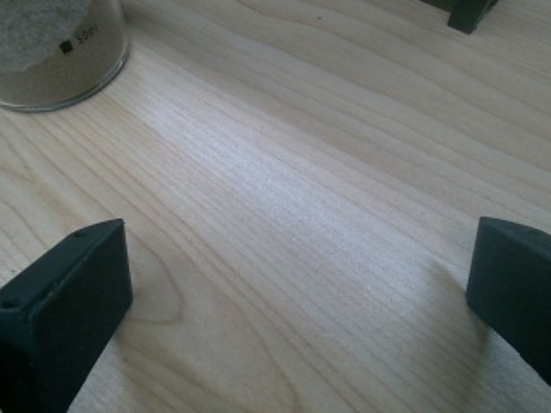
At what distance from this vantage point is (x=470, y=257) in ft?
0.323

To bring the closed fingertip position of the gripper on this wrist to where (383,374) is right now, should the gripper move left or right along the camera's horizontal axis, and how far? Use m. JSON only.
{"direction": "right", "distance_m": 0.019}

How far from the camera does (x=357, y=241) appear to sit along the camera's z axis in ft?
0.326

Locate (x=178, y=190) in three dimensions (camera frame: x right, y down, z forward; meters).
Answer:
(-0.028, -0.005, 0.105)

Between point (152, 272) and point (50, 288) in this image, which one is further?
point (152, 272)

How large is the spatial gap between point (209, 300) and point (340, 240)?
37 millimetres

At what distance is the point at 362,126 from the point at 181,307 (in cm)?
7.6

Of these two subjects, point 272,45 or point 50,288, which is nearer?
point 50,288

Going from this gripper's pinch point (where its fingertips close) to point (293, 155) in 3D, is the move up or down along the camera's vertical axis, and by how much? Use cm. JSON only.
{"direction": "up", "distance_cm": 2.2}

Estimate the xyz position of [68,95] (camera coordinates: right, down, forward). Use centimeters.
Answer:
(-6.5, -3.5, 11.5)

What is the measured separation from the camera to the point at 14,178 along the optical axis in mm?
106

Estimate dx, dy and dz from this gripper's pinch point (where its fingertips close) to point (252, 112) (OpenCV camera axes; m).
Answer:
(-0.012, -0.037, 0.007)

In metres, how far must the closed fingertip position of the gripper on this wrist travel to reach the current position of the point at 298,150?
0.024

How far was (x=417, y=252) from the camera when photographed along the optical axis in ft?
0.323

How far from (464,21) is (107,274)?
146 mm

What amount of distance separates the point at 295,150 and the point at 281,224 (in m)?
0.025

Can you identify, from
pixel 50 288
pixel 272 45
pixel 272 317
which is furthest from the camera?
pixel 272 45

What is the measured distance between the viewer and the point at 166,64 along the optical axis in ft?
0.425

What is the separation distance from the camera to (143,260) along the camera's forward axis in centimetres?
9.5

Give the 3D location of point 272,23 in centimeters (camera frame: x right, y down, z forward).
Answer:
(-0.1, -7.0, 14.2)

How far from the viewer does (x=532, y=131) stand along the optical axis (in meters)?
0.119

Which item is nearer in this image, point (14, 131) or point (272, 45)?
point (14, 131)

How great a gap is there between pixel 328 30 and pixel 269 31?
0.86 inches

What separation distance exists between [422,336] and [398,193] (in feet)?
0.127

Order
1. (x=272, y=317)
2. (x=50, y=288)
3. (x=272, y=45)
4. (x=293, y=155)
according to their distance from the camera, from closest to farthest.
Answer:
(x=50, y=288) → (x=272, y=317) → (x=293, y=155) → (x=272, y=45)

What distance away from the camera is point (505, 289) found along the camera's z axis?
73 mm

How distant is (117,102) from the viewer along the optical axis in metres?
0.121
